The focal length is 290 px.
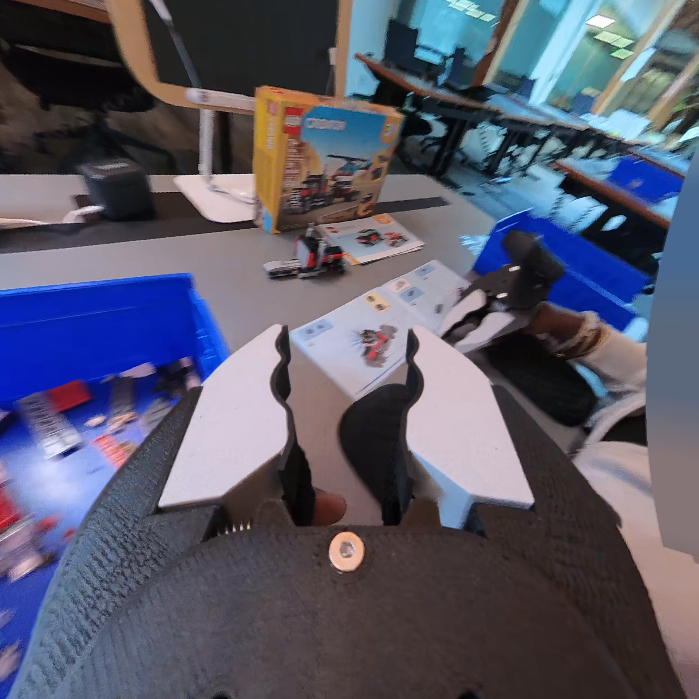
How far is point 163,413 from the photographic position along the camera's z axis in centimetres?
27.2

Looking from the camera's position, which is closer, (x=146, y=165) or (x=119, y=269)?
(x=119, y=269)

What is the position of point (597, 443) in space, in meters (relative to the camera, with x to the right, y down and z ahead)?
(0.246, 0.094, 0.290)

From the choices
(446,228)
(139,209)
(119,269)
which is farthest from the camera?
(446,228)

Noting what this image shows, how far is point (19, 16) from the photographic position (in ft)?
3.675

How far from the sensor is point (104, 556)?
52 mm

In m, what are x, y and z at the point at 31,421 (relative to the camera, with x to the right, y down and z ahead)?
(-0.259, 0.058, 0.239)

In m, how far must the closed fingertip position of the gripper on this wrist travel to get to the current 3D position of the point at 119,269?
0.383

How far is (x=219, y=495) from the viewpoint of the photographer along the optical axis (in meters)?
0.062

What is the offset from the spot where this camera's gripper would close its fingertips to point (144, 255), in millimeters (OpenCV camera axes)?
(-280, -119, 258)

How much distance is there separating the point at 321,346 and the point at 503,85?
6607mm

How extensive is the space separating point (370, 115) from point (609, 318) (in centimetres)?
51.6

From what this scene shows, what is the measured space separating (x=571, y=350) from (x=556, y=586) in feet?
1.539

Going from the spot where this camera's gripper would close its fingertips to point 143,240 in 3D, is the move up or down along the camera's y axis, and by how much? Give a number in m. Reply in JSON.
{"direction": "up", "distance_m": 0.147}

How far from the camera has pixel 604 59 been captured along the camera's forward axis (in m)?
4.662

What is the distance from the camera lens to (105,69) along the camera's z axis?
4.536ft

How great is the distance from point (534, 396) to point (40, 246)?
0.678 meters

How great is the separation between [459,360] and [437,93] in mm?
2735

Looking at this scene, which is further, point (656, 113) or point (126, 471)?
point (656, 113)

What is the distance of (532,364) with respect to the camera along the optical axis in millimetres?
445

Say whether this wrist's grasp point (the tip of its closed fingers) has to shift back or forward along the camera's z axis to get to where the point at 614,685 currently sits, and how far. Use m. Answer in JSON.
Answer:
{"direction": "back", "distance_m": 0.107}

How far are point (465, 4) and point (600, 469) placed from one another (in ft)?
21.433

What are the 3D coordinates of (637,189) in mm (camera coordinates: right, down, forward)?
(1511, -841, 1537)

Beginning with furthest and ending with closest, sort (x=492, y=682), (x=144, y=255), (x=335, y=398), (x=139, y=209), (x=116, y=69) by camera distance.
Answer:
(x=116, y=69) → (x=139, y=209) → (x=144, y=255) → (x=335, y=398) → (x=492, y=682)

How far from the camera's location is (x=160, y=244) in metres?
0.425

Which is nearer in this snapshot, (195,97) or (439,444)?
(439,444)

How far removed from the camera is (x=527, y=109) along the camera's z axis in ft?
10.674
